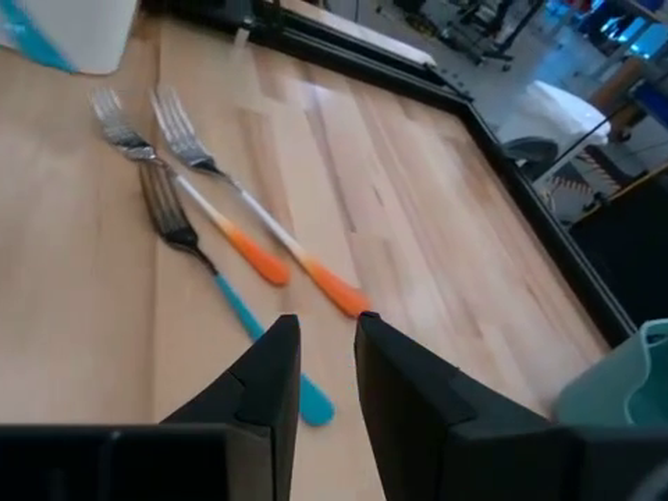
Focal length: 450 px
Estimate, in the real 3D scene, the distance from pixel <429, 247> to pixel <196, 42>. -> 0.284 m.
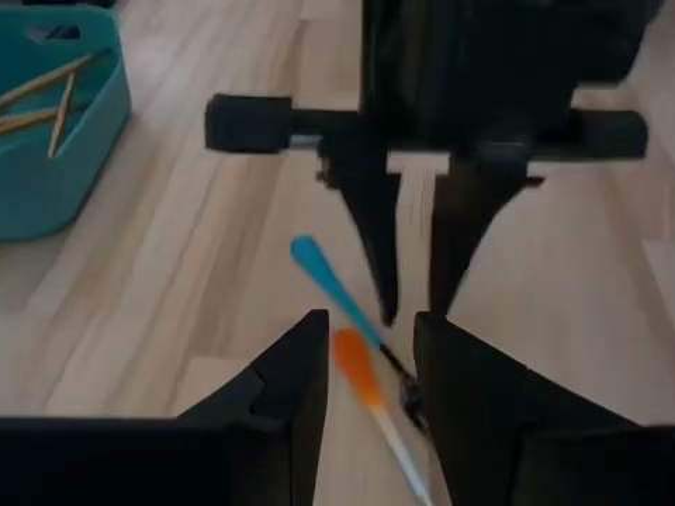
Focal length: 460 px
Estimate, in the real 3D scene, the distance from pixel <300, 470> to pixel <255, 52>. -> 0.477 m.
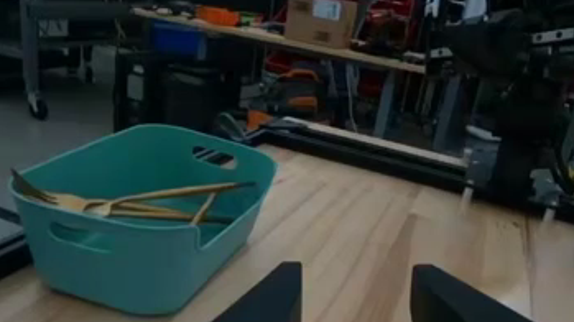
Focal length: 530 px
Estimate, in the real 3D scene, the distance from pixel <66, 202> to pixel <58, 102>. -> 3.710 m.
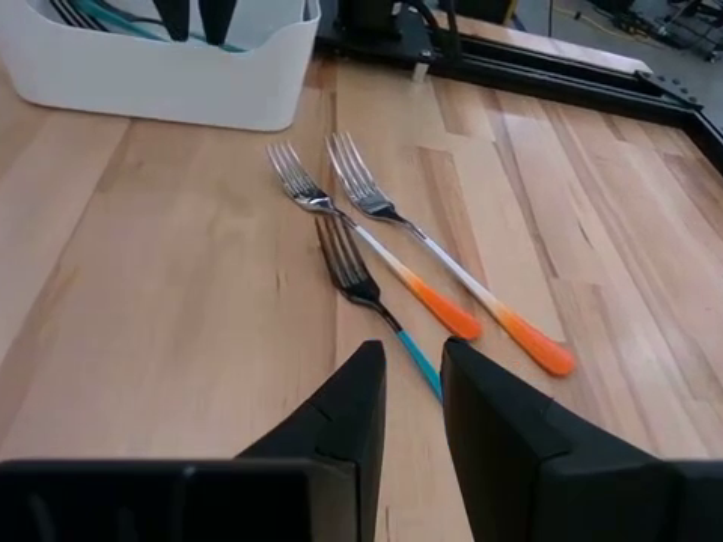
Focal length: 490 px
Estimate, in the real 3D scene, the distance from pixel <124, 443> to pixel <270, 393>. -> 0.060 m.
